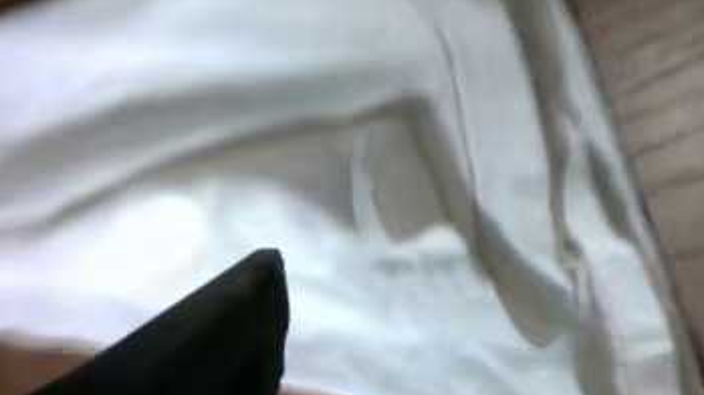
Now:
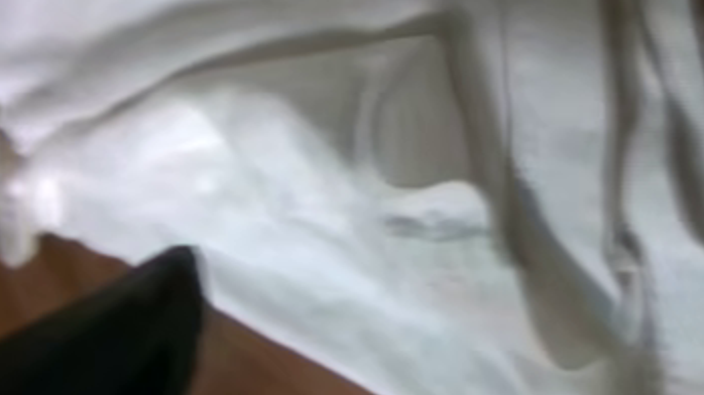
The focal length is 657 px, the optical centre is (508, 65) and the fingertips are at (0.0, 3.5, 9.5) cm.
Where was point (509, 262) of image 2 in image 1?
[486, 279]
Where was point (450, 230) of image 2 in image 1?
[435, 263]
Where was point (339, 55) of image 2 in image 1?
[316, 141]
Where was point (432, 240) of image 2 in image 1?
[421, 274]
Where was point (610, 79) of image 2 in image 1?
[543, 138]
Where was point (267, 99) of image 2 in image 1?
[262, 185]
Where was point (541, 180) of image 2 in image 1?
[500, 213]
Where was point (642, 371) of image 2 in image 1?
[594, 337]
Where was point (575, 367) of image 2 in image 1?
[546, 345]
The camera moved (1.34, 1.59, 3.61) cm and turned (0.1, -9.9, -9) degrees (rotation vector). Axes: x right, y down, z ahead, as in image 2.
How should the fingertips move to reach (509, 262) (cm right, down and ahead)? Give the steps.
In image 1: (486, 279)
Lens distortion: small
Without the rotation = (486, 279) rotated by (-0.1, 9.9, 9) degrees = (566, 284)
Disparity in x = 566 - 509 = 57 px
Pixels from centre = 566 - 508 = 58 px
Depth = (focal length × move right - pixels from centre × move ahead) / disparity = (657 × 1.34 - 58 × 3.61) / 57 = (880.38 - 209.38) / 57 = 671 / 57 = 11.8 cm
Right of the camera = (x - centre x) × depth / focal length = (509 - 508) × 11.8 / 657 = 0.0 cm
Down from the camera = (y - centre y) × depth / focal length = (262 - 65) × 11.8 / 657 = 3.5 cm
Offset = (right, down, depth) - fingertips = (0.0, 3.5, 11.8) - (0.0, 3.5, 9.5) = (0.0, 0.0, 2.3) cm
Would closing now pinch that exact spot? no
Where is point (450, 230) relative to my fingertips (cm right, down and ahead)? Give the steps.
In image 1: (435, 263)
Lens distortion: small
Without the rotation = (435, 263) rotated by (-0.1, 9.9, 9) degrees = (518, 258)
Disparity in x = 518 - 450 = 68 px
Pixels from centre = 518 - 508 = 10 px
Depth = (focal length × move right - pixels from centre × move ahead) / disparity = (657 × 1.34 - 10 × 3.61) / 68 = (880.38 - 36.1) / 68 = 844.28 / 68 = 12.4 cm
Right of the camera = (x - centre x) × depth / focal length = (450 - 508) × 12.4 / 657 = -1.1 cm
Down from the camera = (y - centre y) × depth / focal length = (230 - 65) × 12.4 / 657 = 3.1 cm
Offset = (right, down, depth) - fingertips = (-1.1, 3.1, 12.4) - (0.0, 3.5, 9.5) = (-1.1, -0.4, 2.9) cm
Would closing now pinch that exact spot? no
